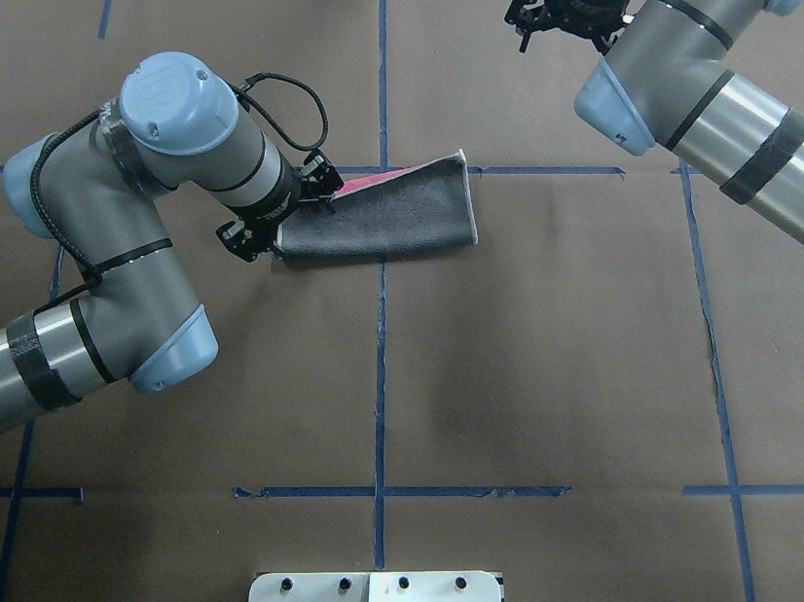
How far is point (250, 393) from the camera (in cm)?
79.2
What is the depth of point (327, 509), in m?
0.749
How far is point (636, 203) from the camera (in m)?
0.887
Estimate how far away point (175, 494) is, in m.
0.756
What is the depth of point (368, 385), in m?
0.796
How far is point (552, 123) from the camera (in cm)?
92.7
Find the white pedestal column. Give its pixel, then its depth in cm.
(372, 585), 68.8 cm
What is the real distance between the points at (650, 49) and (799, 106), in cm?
55.5
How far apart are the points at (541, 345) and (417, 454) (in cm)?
19.7
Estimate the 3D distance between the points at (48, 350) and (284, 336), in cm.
32.9
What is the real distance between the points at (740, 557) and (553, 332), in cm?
30.8
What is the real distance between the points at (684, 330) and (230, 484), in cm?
56.3
